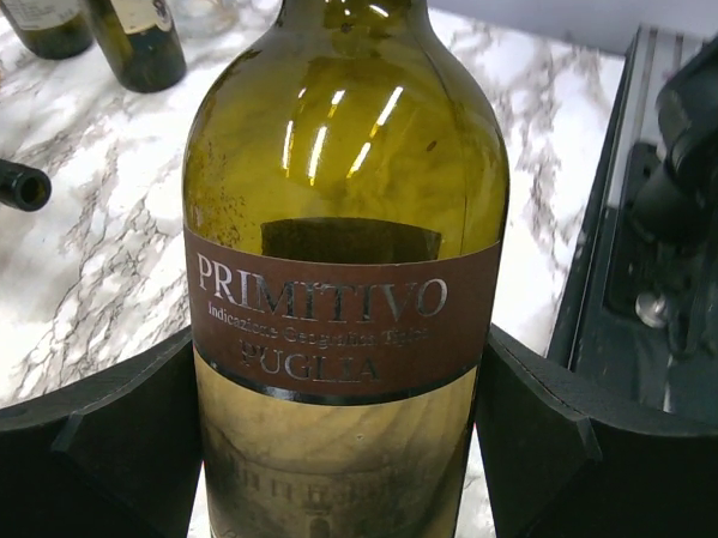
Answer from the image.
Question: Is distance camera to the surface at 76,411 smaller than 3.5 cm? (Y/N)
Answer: N

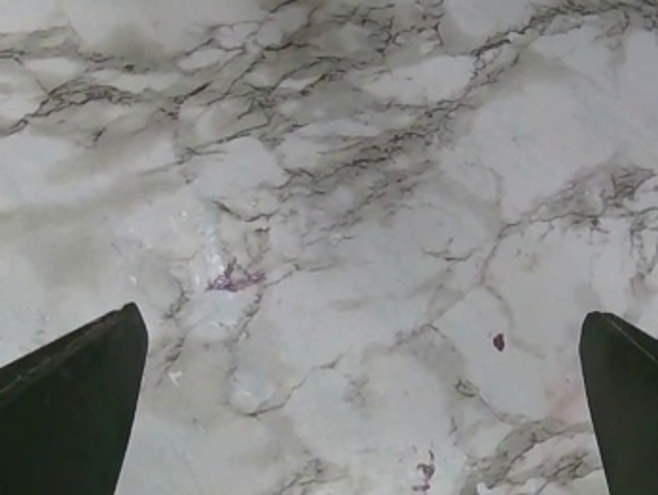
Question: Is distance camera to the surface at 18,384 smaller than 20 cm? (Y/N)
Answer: Y

